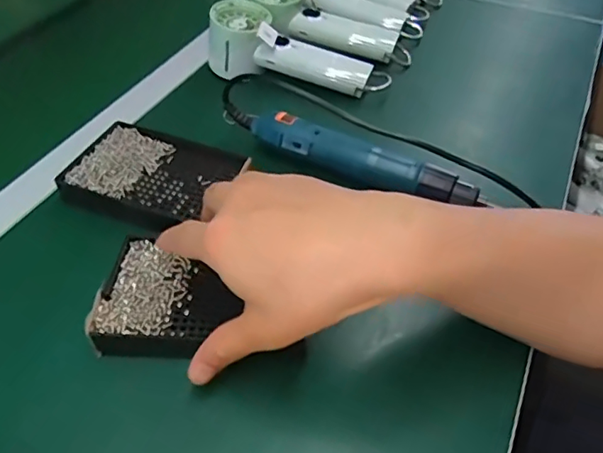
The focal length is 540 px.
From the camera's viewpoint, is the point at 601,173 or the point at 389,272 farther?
the point at 601,173

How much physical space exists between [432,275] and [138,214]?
0.25m

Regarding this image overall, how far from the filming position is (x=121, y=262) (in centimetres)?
38.5

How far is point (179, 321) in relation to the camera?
360 millimetres

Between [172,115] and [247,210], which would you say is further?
[172,115]

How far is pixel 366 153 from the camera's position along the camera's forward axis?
0.46 m

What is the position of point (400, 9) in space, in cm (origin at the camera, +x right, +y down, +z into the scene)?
(12.2, -26.7, 66.7)

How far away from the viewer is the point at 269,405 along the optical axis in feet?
1.11

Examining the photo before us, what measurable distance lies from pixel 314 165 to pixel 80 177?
19.6 centimetres

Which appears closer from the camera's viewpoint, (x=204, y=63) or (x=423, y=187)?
(x=423, y=187)

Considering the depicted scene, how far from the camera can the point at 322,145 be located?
0.47 m

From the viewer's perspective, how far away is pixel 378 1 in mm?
675

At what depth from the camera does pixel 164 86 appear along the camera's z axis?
23.92 inches

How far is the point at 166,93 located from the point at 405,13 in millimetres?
306

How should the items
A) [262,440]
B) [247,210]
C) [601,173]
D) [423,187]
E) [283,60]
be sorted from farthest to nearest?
[601,173]
[283,60]
[423,187]
[262,440]
[247,210]

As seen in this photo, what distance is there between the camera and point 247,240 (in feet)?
0.91

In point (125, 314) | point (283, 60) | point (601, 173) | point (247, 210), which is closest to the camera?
point (247, 210)

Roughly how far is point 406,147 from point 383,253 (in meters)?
0.21

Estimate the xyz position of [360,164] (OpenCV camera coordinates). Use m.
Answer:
(0.050, -0.053, 0.459)

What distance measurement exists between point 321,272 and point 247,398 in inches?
4.80

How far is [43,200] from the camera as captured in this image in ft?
1.43

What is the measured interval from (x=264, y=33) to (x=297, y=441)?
39.4 centimetres

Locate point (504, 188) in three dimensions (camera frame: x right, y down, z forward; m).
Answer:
(0.159, -0.030, 0.425)
